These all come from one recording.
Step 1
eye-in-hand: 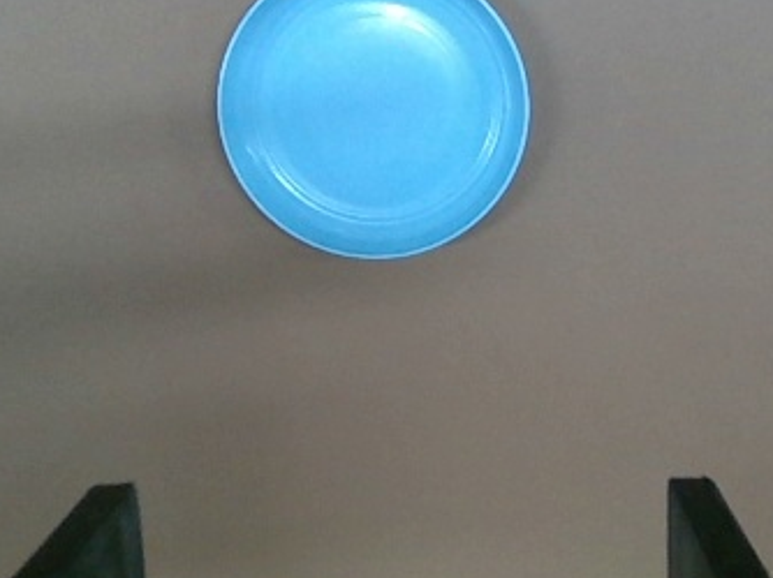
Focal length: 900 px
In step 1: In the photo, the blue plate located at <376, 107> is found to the left of the gripper.
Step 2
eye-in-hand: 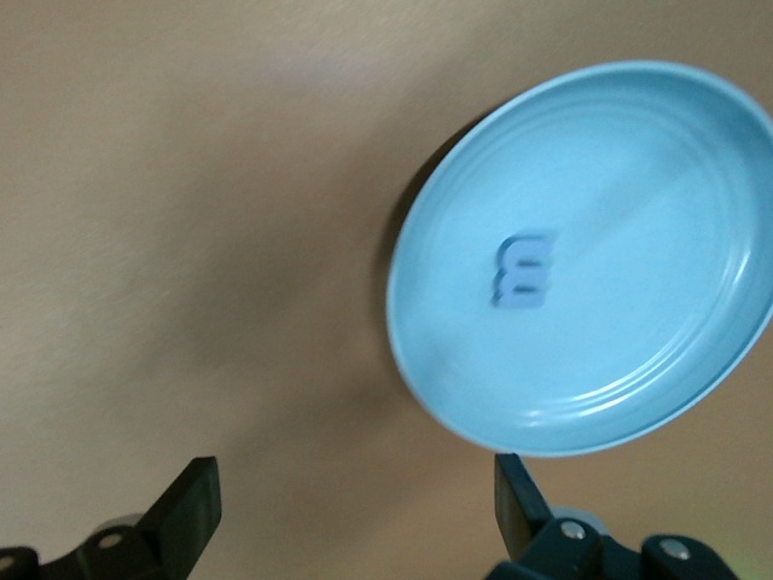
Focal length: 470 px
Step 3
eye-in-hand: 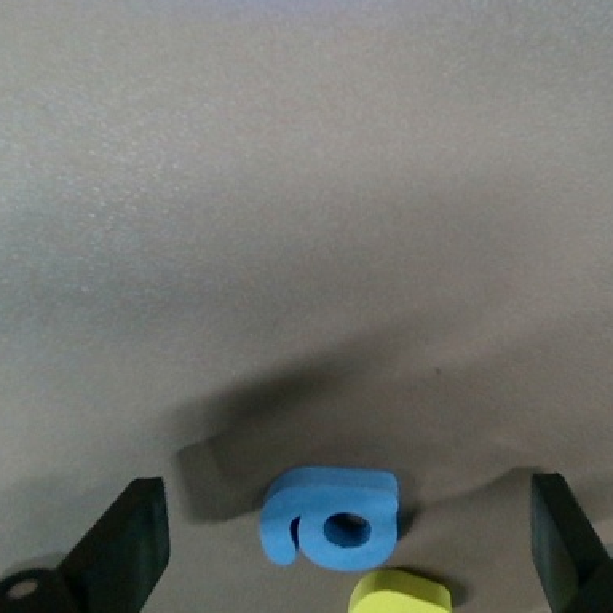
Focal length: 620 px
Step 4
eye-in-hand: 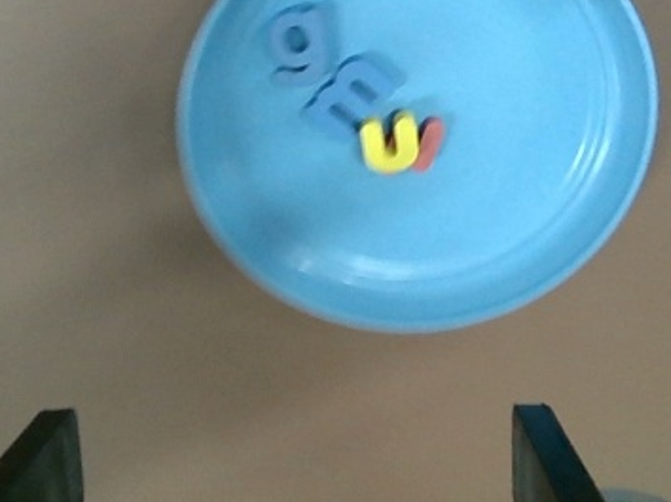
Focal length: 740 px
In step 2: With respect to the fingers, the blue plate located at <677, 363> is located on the right.
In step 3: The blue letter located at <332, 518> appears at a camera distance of 15.0 centimeters.
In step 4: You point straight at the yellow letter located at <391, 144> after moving 3.2 centimeters right and 4.3 centimeters up.
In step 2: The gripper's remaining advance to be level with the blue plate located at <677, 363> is 9.4 centimeters.
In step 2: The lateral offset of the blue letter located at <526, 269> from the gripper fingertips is 7.8 centimeters right.
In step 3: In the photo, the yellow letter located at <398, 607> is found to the right of the gripper.
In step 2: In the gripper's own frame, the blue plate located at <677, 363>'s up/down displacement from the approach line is 0.9 centimeters up.
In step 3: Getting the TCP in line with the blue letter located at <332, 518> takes 0.4 centimeters left and 0.2 centimeters down.
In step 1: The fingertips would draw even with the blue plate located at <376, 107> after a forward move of 43.3 centimeters.
